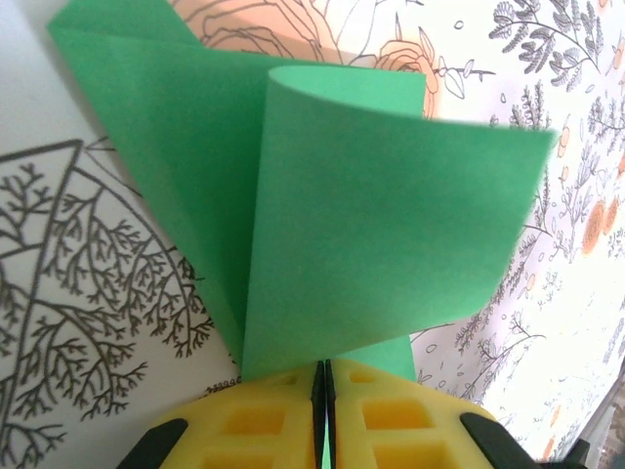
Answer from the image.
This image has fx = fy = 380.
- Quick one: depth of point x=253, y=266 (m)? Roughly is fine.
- 0.07 m.
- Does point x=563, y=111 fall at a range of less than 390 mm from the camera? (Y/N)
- Y
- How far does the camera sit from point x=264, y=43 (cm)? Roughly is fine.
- It's roughly 6 cm from the lens.
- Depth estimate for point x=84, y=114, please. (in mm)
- Point x=84, y=114 sits about 50 mm away.
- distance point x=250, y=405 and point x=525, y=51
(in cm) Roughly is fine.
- Around 14 cm.
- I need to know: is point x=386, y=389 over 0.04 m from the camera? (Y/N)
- Y
